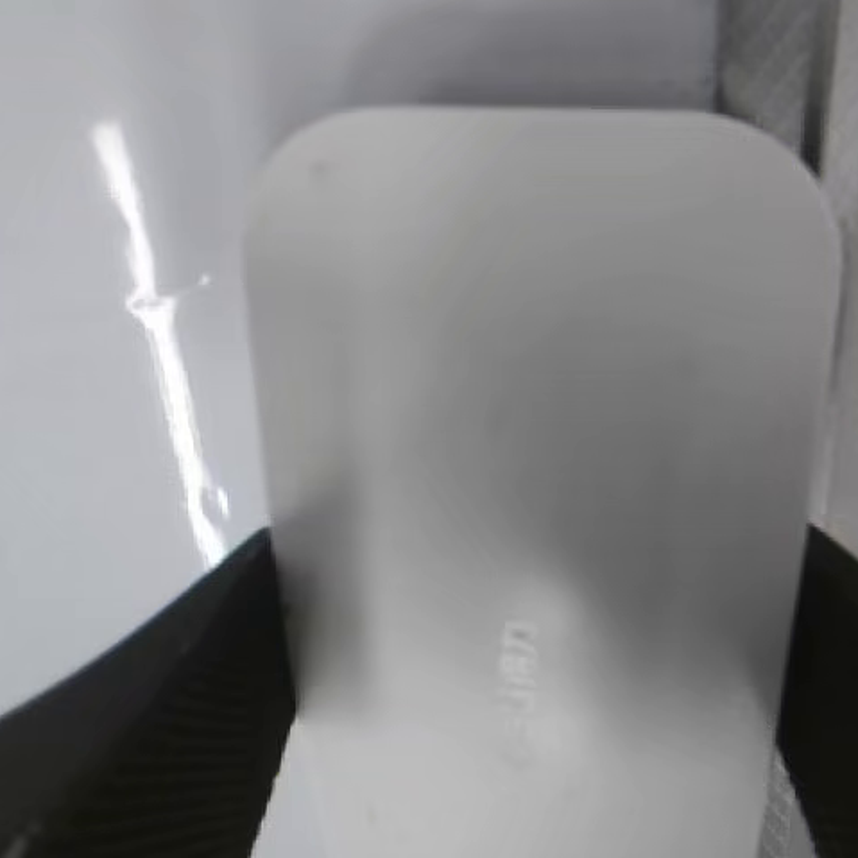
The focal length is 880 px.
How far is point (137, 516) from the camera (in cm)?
16.3
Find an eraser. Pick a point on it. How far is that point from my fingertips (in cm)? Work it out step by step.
Where the fingertips would meet: at (529, 579), depth ≈ 12.1 cm
Eraser: at (543, 464), depth ≈ 10.1 cm
Ahead = object depth - fingertip depth = 10.1 - 12.1 = -2.0 cm
Right of the fingertips ≈ 0.2 cm
Down from the fingertips ≈ -1.7 cm
Total distance = √(ahead² + right² + down²) = √((-2.0)² + 0.2² + (-1.7)²) = 2.6 cm
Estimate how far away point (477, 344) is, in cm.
9.6
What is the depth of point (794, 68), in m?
0.111
